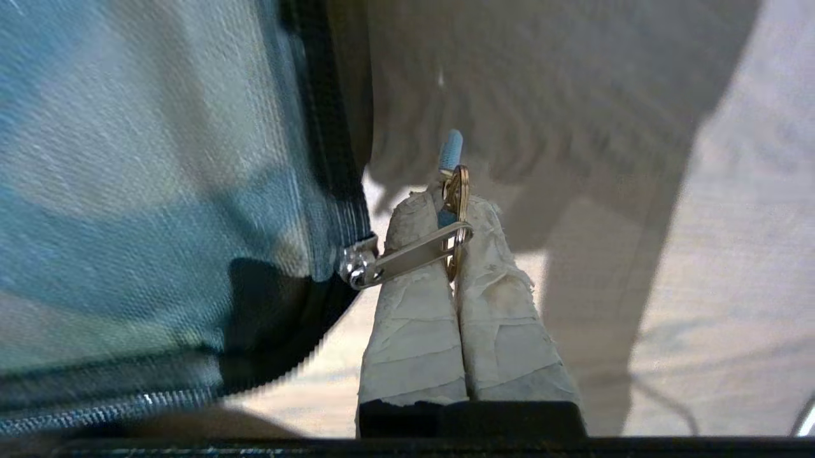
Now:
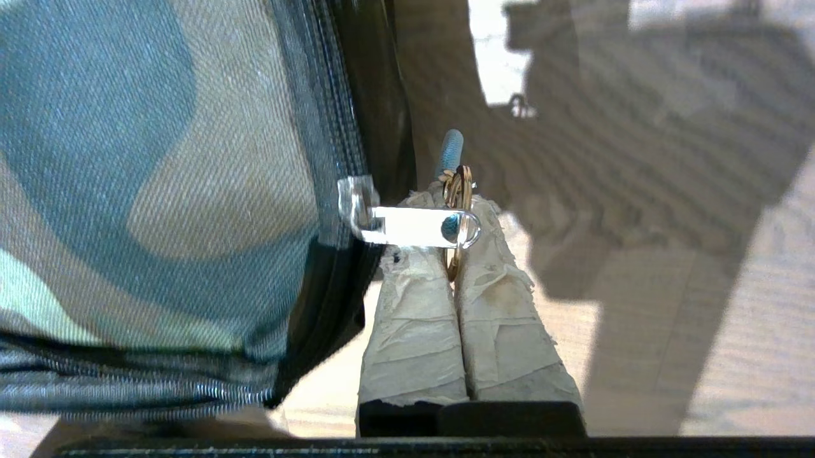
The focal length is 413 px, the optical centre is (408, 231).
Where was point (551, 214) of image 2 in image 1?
[517, 144]
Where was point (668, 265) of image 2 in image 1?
[632, 193]
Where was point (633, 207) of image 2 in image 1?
[600, 133]
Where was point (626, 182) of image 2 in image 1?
[595, 105]
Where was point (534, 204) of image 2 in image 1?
[500, 132]
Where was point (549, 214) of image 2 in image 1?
[516, 144]
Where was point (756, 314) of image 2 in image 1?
[708, 237]
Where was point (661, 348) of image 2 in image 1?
[621, 277]
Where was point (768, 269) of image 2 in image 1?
[717, 193]
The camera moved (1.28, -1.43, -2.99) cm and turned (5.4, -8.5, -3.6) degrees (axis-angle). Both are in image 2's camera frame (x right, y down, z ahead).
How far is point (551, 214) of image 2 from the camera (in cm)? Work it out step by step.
Same point in image 1: (517, 144)
Lens distortion: small
With the camera's turn undone = (517, 144) rotated by (-5.4, 8.5, 3.6) degrees = (588, 190)
Shift in x = 588 - 551 = 37 px
Pixels from centre = 588 - 408 = 180 px
Depth = (focal length * move right - pixels from centre * move ahead) / shift = (413 * 1.28 - 180 * (-2.99)) / 37 = (528.64 - (-538.2)) / 37 = 1066.84 / 37 = 28.8 cm
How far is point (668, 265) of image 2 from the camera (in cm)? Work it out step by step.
Same point in image 1: (632, 193)
Lens distortion: small
With the camera's turn undone = (632, 193) rotated by (-5.4, 8.5, 3.6) degrees = (719, 248)
Shift in x = 719 - 668 = 51 px
Pixels from centre = 719 - 408 = 311 px
Depth = (focal length * move right - pixels from centre * move ahead) / shift = (413 * 1.28 - 311 * (-2.99)) / 51 = (528.64 - (-929.89)) / 51 = 1458.53 / 51 = 28.6 cm
